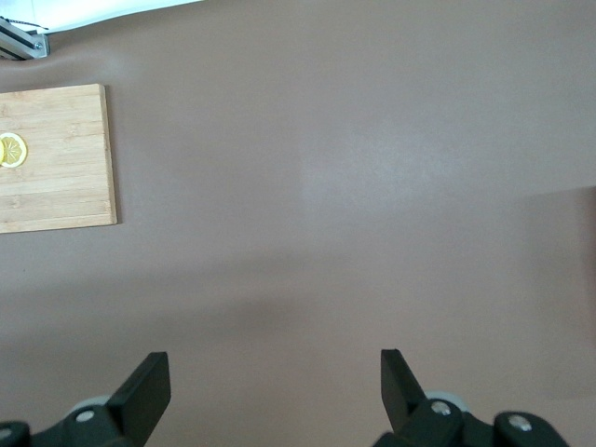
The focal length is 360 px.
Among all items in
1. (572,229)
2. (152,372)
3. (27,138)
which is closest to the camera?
(152,372)

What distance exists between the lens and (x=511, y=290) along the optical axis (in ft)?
1.91

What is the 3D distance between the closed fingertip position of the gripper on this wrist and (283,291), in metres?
0.45

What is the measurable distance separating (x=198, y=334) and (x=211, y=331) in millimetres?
24

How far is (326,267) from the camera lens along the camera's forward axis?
0.60m

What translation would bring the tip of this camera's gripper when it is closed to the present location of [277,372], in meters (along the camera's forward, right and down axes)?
(0.451, -0.027, 0.192)

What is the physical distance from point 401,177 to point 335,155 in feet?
0.37

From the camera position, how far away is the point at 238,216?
60.9 cm

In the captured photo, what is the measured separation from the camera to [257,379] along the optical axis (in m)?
0.62

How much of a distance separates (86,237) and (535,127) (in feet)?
2.54

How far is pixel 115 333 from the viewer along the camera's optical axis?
2.074 ft

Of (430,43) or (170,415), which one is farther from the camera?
(170,415)

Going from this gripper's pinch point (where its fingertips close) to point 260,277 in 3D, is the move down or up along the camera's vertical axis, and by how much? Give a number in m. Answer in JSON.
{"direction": "down", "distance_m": 0.028}

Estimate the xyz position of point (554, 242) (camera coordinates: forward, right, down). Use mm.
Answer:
(573, 408, 28)

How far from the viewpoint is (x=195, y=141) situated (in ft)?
2.00

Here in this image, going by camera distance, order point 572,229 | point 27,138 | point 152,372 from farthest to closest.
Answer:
point 27,138 → point 572,229 → point 152,372

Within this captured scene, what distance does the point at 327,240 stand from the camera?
1.968 feet

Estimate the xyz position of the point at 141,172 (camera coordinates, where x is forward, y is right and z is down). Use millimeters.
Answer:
(617, -274, -90)

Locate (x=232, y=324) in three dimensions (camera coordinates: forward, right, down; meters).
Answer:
(0.617, -0.116, 0.171)

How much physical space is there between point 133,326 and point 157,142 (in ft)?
1.06

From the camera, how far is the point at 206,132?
0.61 metres

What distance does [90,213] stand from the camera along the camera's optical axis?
0.61 meters

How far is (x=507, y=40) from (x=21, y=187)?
2.762 ft

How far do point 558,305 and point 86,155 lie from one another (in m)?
0.82

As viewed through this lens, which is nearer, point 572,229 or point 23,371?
point 572,229

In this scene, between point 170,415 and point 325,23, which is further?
point 170,415

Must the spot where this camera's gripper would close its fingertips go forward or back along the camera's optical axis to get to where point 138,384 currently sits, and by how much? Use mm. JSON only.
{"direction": "back", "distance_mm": 41}
